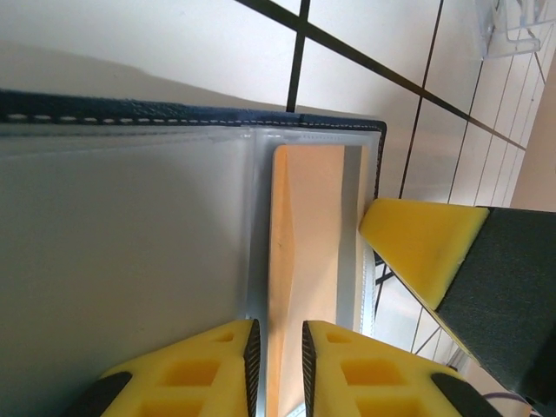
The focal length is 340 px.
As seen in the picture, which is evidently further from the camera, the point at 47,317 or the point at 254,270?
the point at 254,270

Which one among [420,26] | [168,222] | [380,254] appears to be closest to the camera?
[168,222]

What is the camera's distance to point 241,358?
69mm

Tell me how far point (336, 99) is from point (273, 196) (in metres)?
0.04

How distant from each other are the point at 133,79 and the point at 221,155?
25 mm

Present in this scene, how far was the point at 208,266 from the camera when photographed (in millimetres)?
86

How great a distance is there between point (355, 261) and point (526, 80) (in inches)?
15.65

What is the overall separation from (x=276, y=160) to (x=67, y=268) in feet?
0.18

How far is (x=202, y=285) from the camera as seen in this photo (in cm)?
8.6

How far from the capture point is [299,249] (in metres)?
0.11

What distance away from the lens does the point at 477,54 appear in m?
0.22

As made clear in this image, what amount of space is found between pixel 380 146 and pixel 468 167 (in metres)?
0.17

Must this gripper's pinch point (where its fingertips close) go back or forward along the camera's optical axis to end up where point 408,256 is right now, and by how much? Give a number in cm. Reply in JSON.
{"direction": "forward", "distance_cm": 2.0}

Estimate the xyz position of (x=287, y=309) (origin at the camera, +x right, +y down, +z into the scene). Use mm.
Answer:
(3, 31, 108)

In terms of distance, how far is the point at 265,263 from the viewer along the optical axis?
102mm

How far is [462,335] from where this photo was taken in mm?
103

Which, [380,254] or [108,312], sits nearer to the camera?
[108,312]

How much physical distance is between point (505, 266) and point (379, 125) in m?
0.07

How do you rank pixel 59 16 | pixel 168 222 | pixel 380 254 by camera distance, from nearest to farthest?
pixel 59 16, pixel 168 222, pixel 380 254

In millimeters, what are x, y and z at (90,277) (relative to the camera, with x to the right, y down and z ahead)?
(-35, 13, 64)

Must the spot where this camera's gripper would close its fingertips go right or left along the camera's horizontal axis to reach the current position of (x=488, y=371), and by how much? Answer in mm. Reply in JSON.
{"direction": "right", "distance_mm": 64}

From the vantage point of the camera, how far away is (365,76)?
0.413 ft

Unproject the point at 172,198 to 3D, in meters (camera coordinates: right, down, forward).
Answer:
(-0.022, -0.003, 0.074)

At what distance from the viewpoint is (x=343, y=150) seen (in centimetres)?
11.7

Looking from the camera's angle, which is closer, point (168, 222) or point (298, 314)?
point (168, 222)

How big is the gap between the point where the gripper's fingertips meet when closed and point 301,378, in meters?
0.04

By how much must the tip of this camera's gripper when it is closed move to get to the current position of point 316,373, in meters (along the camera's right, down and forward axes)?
(0.006, -0.003, -0.028)
